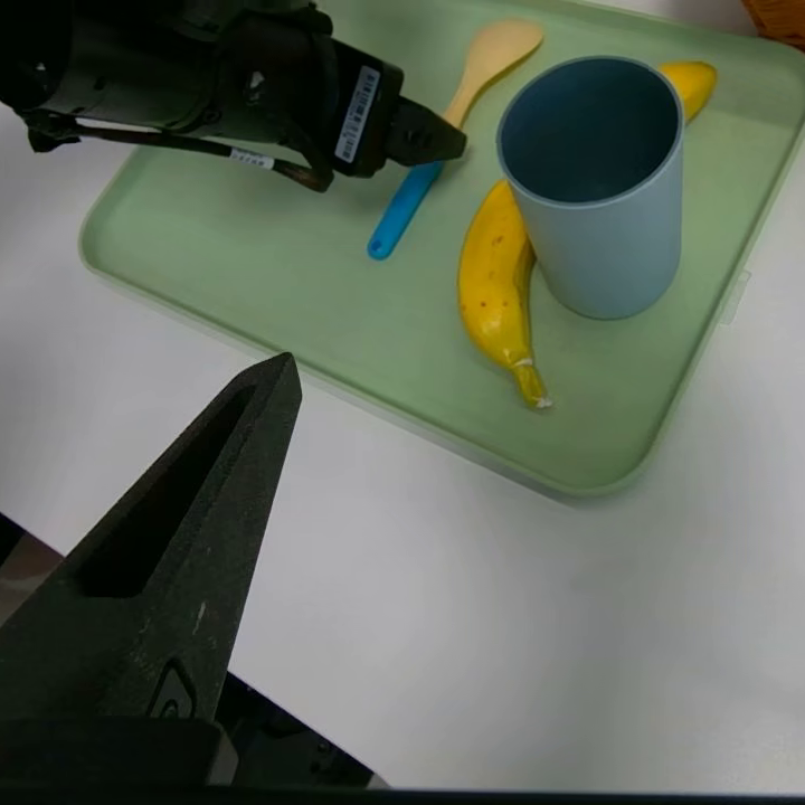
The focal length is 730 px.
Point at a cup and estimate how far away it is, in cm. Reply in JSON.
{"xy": [592, 124], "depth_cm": 31.2}
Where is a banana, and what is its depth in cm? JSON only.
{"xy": [498, 255], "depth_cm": 34.6}
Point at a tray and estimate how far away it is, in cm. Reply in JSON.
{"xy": [209, 233], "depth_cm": 43.7}
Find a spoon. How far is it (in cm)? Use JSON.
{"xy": [508, 40], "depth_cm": 42.6}
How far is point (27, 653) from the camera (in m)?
0.065
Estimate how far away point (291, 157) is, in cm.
42.2
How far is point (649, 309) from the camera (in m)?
0.356
